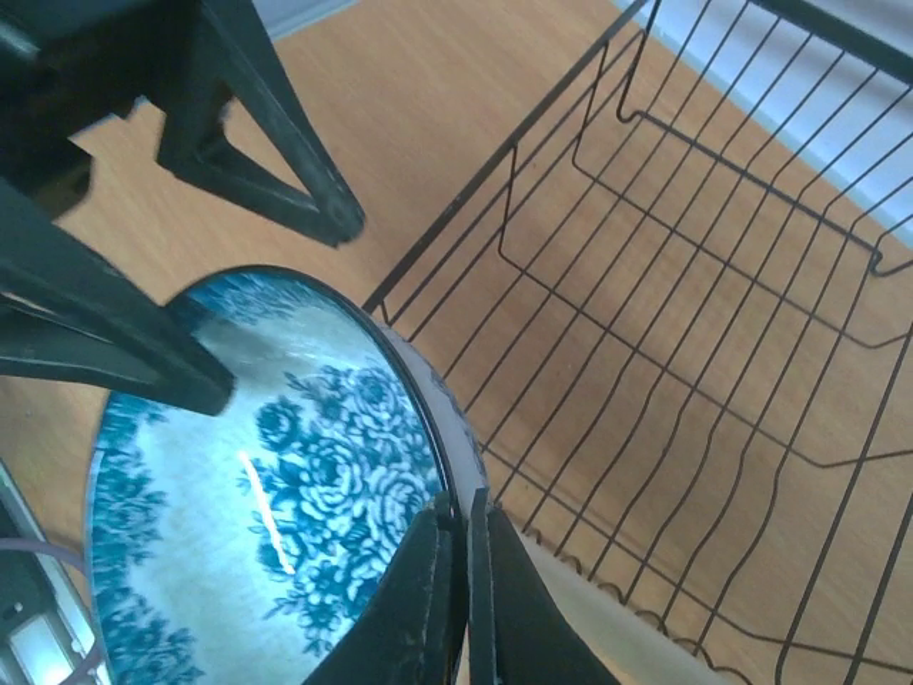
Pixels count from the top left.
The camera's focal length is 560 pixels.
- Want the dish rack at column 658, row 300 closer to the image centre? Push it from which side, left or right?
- right
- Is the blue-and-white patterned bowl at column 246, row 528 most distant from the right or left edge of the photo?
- right
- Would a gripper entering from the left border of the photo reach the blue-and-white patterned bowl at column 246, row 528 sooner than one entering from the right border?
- yes
